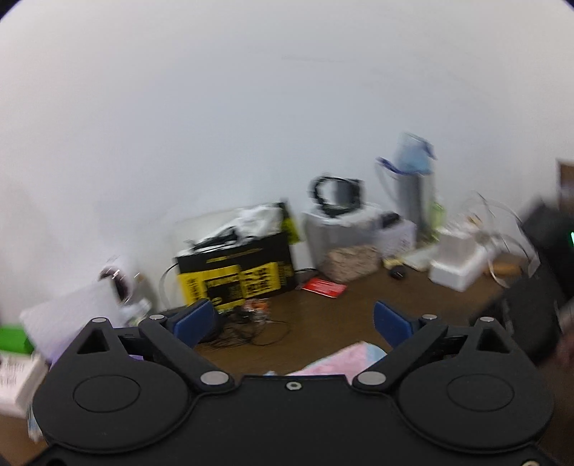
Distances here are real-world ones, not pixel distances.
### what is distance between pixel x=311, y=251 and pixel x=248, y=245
0.14 metres.

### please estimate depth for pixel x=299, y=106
0.46 metres.

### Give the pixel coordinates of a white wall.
x=250, y=107

